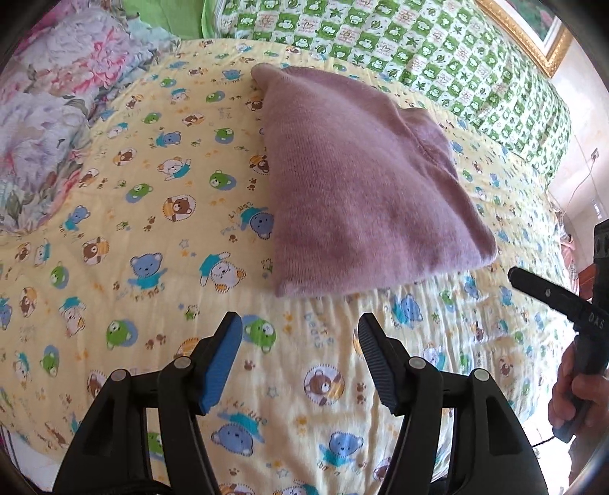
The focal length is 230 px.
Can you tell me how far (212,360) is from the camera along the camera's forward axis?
7.7 cm

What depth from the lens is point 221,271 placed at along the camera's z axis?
0.585 feet

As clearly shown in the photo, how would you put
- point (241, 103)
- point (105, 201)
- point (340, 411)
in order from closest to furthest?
point (340, 411), point (105, 201), point (241, 103)

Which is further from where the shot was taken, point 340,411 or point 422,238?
point 422,238

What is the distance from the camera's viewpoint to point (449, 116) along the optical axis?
403mm

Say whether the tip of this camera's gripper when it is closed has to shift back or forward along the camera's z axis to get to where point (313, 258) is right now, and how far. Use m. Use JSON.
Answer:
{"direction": "forward", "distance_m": 0.024}

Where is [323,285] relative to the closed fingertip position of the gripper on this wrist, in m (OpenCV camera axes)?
(0.015, -0.016, 0.020)

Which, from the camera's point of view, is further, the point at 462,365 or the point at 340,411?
the point at 462,365

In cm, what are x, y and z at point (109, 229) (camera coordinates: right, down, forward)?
(-17.5, -2.5, 16.4)

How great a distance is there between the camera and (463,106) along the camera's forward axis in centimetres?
39.5

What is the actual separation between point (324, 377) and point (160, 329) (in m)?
0.126

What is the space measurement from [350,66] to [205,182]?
38.7 cm

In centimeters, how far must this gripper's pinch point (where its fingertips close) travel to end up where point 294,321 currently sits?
4.7

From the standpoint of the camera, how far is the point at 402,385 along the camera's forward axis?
0.218ft

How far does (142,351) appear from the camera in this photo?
0.431ft

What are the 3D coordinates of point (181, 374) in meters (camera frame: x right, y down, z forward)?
(-0.041, 0.040, 0.066)

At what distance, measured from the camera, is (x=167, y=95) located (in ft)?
0.789

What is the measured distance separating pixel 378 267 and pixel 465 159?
1.301 ft

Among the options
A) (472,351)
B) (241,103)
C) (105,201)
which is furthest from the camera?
(241,103)

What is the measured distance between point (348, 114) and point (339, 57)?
310 mm

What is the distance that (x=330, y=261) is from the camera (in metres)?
0.154

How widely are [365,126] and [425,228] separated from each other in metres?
0.122

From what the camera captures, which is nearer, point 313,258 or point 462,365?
point 313,258

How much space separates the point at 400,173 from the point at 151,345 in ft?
0.767

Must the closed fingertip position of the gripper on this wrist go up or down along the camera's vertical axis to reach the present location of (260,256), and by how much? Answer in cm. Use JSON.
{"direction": "up", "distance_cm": 3.5}

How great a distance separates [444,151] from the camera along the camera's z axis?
0.227 m

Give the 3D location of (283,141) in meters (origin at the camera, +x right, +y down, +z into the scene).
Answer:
(-0.013, -0.088, 0.167)
